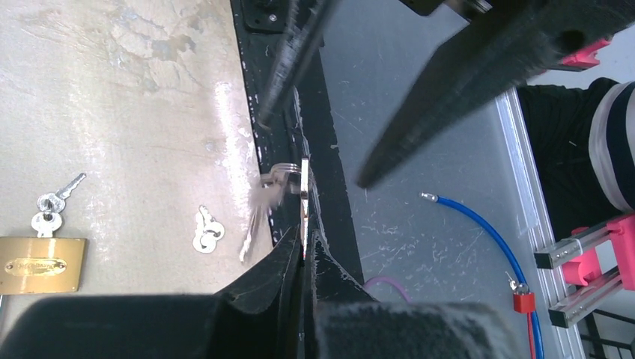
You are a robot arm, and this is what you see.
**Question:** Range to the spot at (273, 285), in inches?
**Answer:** about 3.2 inches

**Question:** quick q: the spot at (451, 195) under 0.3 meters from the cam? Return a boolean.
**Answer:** false

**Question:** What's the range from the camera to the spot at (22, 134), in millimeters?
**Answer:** about 283 millimeters

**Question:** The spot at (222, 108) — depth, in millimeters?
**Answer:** about 374 millimeters

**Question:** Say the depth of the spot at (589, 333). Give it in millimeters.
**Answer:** about 2059 millimeters

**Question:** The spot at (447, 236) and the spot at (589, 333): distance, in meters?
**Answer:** about 2.357 meters

